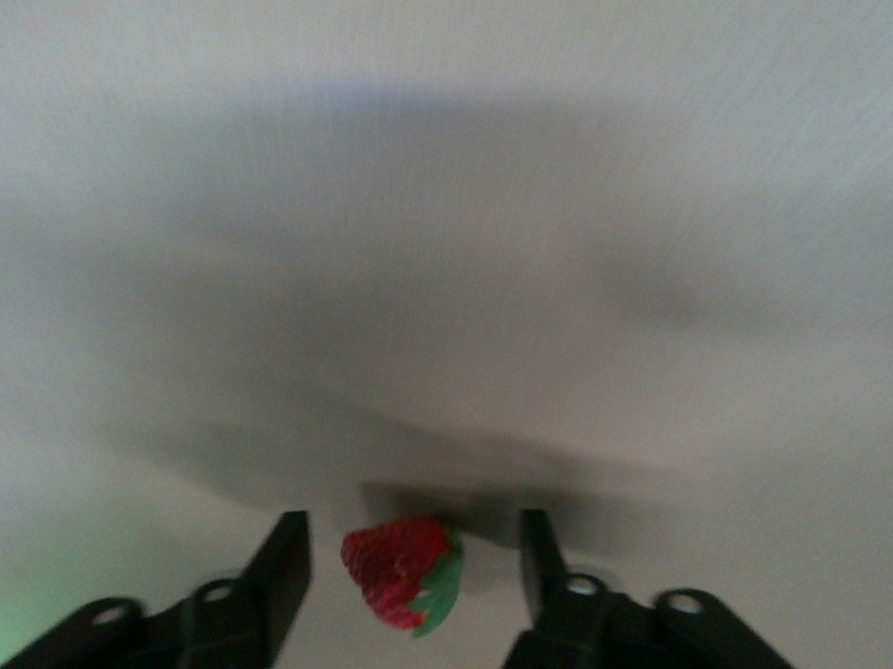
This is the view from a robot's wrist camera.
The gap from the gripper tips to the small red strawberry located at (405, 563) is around 0.021m.
